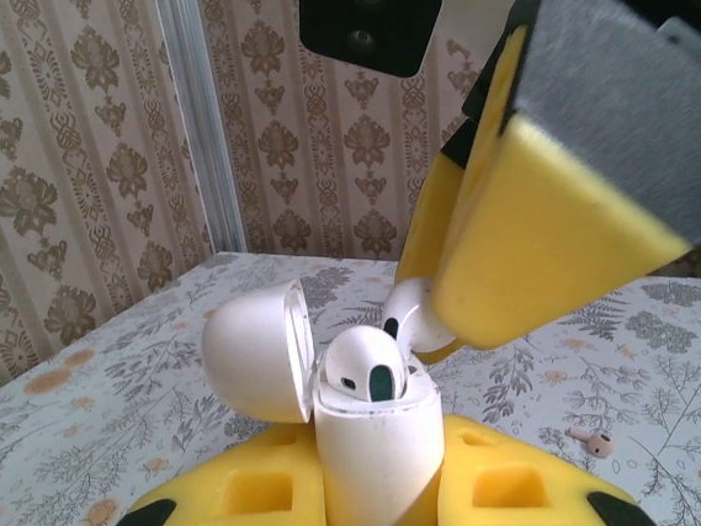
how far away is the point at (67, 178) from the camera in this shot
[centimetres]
56.1 centimetres
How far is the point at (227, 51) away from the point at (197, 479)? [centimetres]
73.2 centimetres
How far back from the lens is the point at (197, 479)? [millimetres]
67 millimetres
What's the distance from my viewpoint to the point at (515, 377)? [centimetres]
40.6 centimetres
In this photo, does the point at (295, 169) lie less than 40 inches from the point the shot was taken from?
yes
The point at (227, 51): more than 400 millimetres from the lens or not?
yes
